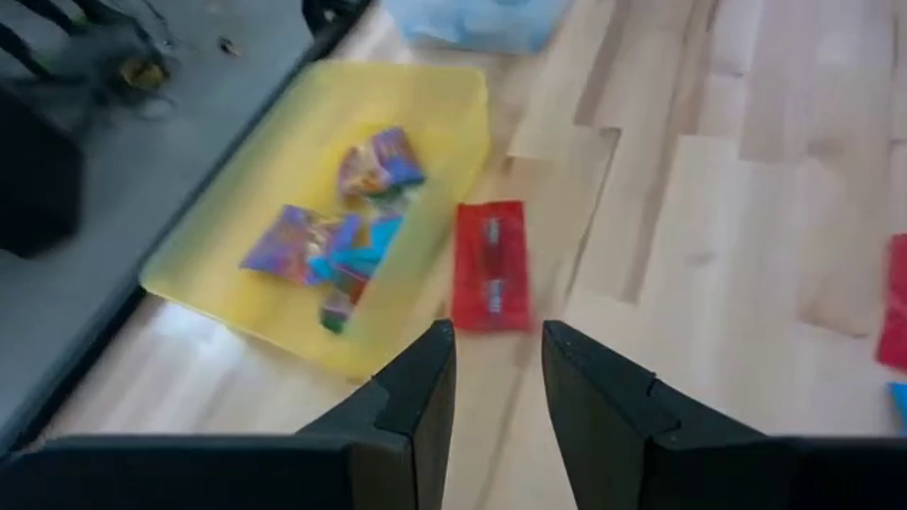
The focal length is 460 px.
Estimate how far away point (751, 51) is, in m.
0.388
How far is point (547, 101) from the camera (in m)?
0.418
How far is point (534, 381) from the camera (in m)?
0.288
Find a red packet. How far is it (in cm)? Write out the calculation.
Pixel: (489, 306)
Edges: (455, 266), (526, 266)
Size in pixels = 526 - 455 = 71 px
Real size: about 5.2 cm
Distance = focal length * real size / size in pixels = 460 * 5.2 / 71 = 33.7 cm
